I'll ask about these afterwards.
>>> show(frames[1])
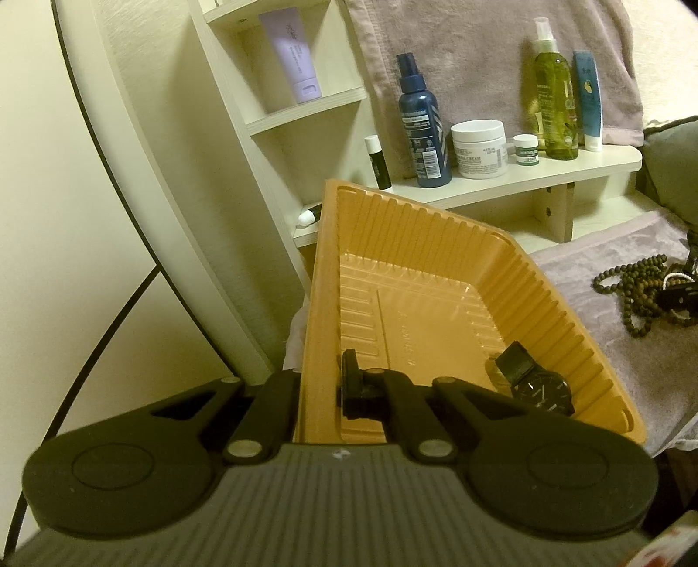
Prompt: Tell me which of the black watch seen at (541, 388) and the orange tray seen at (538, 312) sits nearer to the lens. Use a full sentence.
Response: Of the black watch seen at (541, 388) and the orange tray seen at (538, 312), the camera is closer to the black watch.

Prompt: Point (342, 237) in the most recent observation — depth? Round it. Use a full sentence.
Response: Relative to the camera, point (342, 237) in the most recent observation sits at a depth of 29 centimeters.

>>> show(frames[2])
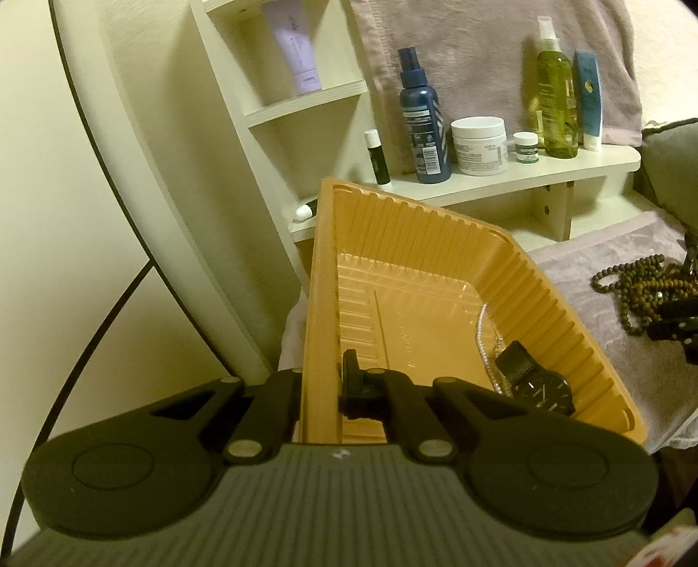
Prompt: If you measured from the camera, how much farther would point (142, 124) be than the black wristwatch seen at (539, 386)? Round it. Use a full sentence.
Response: The distance from the camera to point (142, 124) minus the distance to the black wristwatch seen at (539, 386) comes out to 15 centimeters.

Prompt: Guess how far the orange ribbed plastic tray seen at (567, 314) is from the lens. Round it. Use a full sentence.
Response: From the lens, the orange ribbed plastic tray seen at (567, 314) is about 21 centimeters away.

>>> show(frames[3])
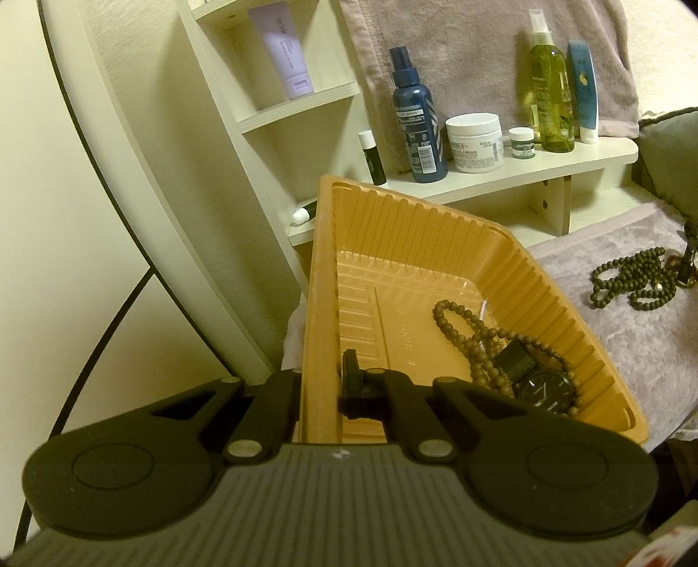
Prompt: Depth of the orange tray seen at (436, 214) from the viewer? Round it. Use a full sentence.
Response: From the lens, the orange tray seen at (436, 214) is about 30 centimeters away.

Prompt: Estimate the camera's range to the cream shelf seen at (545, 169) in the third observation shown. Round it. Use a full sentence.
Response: The cream shelf seen at (545, 169) in the third observation shown is at a depth of 29 centimeters.

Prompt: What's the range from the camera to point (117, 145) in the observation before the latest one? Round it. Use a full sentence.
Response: From where the picture was taken, point (117, 145) in the observation before the latest one is about 31 centimeters away.

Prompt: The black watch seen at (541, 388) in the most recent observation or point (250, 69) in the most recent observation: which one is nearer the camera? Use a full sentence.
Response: Comparing the black watch seen at (541, 388) in the most recent observation with point (250, 69) in the most recent observation, the nearer to the camera is the black watch seen at (541, 388) in the most recent observation.

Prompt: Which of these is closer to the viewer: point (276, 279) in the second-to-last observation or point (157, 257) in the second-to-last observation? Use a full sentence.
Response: The nearer to the camera, of point (276, 279) in the second-to-last observation and point (157, 257) in the second-to-last observation, is point (157, 257) in the second-to-last observation.

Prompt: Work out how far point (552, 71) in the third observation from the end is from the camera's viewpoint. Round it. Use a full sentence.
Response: From where the picture was taken, point (552, 71) in the third observation from the end is about 25 centimeters away.

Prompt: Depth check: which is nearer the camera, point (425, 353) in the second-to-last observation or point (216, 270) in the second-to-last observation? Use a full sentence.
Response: Between point (425, 353) in the second-to-last observation and point (216, 270) in the second-to-last observation, the lens is nearest to point (425, 353) in the second-to-last observation.

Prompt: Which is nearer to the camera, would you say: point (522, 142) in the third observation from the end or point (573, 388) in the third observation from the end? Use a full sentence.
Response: Between point (573, 388) in the third observation from the end and point (522, 142) in the third observation from the end, the nearer to the camera turns out to be point (573, 388) in the third observation from the end.

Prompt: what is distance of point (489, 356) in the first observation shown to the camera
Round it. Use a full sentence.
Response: The depth of point (489, 356) in the first observation shown is 24 centimeters.

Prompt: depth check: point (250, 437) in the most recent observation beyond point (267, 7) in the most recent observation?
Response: Nope

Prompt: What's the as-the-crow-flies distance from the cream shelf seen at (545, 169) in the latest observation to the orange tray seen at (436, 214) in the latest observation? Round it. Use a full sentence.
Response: Measured point to point, the cream shelf seen at (545, 169) in the latest observation and the orange tray seen at (436, 214) in the latest observation are 14 centimeters apart.

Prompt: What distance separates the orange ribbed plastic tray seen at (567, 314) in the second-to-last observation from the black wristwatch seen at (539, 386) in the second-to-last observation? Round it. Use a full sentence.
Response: The Euclidean distance from the orange ribbed plastic tray seen at (567, 314) in the second-to-last observation to the black wristwatch seen at (539, 386) in the second-to-last observation measures 7 centimeters.

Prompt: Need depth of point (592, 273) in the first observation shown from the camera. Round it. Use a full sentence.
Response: From where the picture was taken, point (592, 273) in the first observation shown is about 28 centimeters away.

